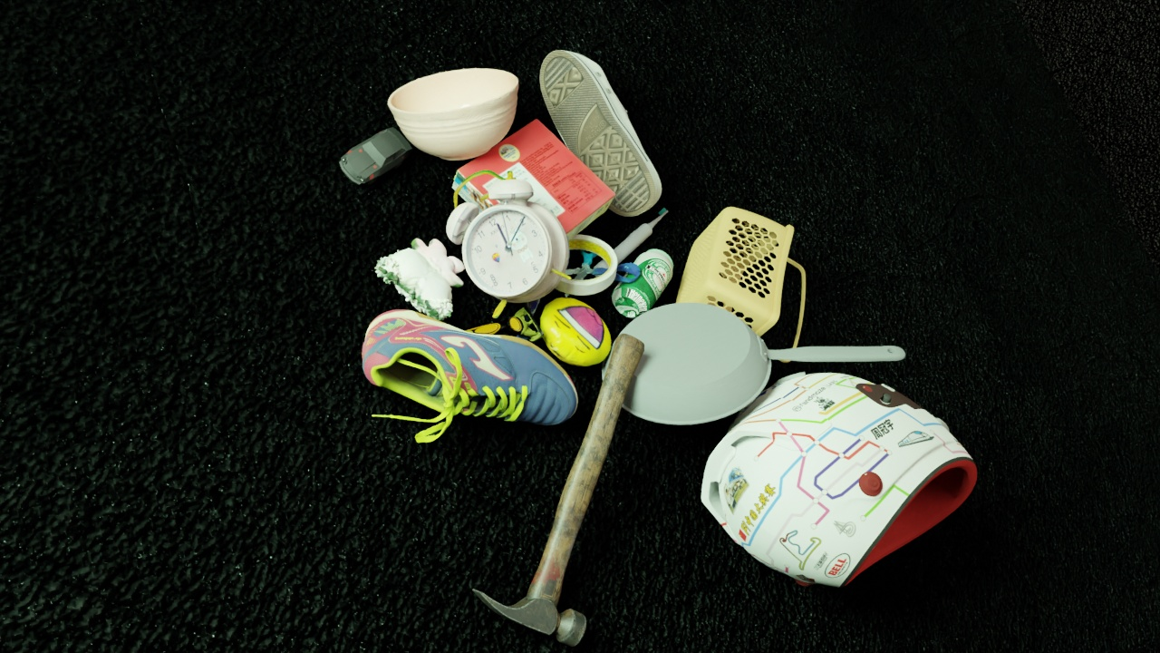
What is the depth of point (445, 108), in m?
0.941
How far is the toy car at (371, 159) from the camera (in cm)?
93.8
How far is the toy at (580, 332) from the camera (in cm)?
99.5
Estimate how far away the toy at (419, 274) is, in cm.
91.0
